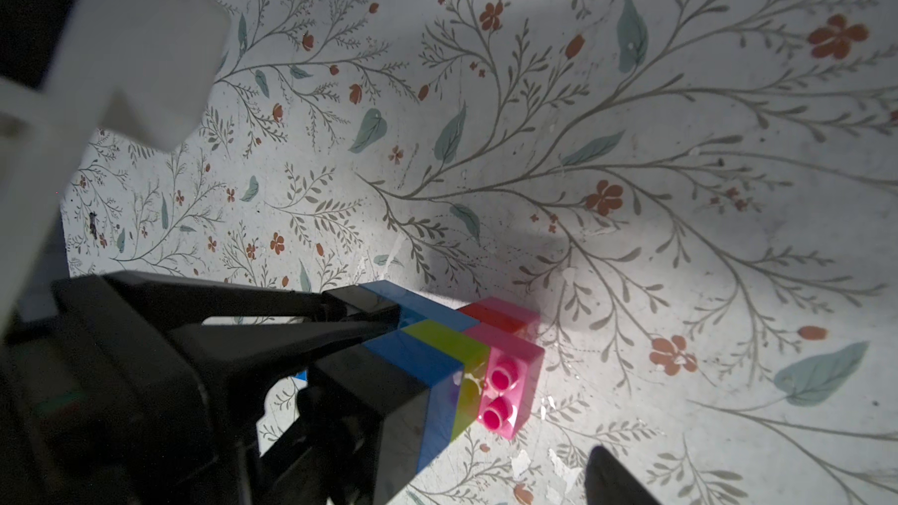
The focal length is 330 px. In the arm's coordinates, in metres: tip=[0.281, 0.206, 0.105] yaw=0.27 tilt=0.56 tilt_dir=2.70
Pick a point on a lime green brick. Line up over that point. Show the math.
Lime green brick: pixel (468, 348)
Spot straight below the gripper: (505, 406)
Offset right in the image ~ -0.012 m
Offset up in the image ~ 0.022 m
Image right, in the arm's axes = (cos(yaw), sin(yaw)) = (cos(0.27), sin(0.27)) = (0.964, 0.267)
Image up, in the arm's axes = (-sin(yaw), cos(yaw)) = (-0.267, 0.964)
Move = offset right * image right + offset up * image up = -0.012 * (0.964, 0.267) + 0.022 * (-0.267, 0.964) = (-0.017, 0.018) m
Target = tip + move = (0.281, 0.206) + (-0.017, 0.018) = (0.264, 0.224) m
Distance to move = sqrt((-0.017)**2 + 0.018**2) = 0.025 m
Lined up before the move (within 0.02 m)? 0.025 >= 0.02, so no
